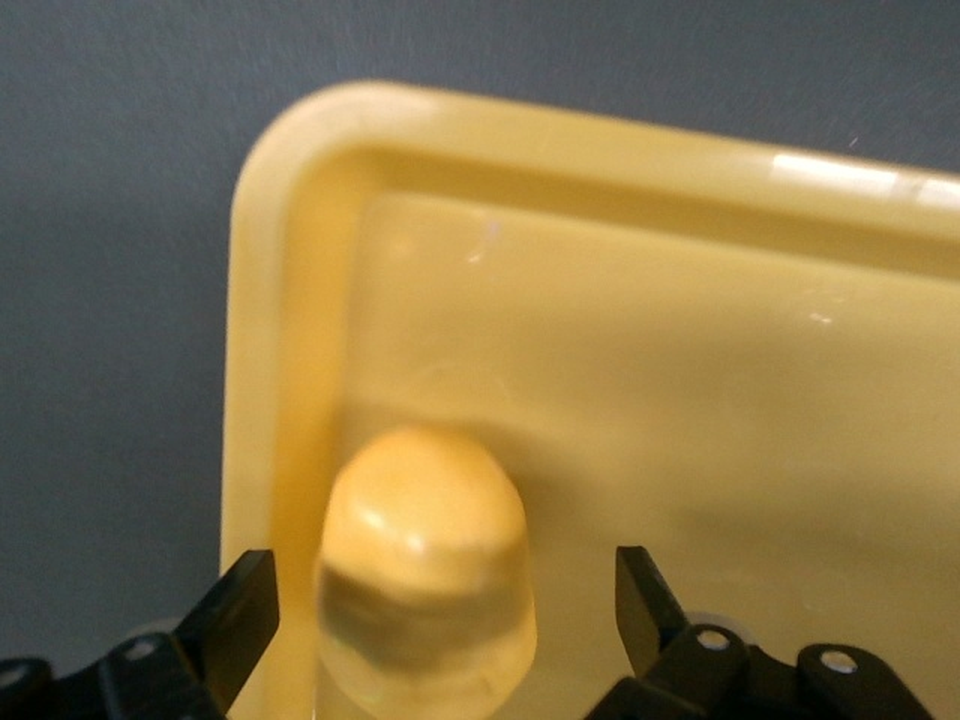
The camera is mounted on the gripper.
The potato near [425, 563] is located 3 centimetres from the end effector's fingertips.
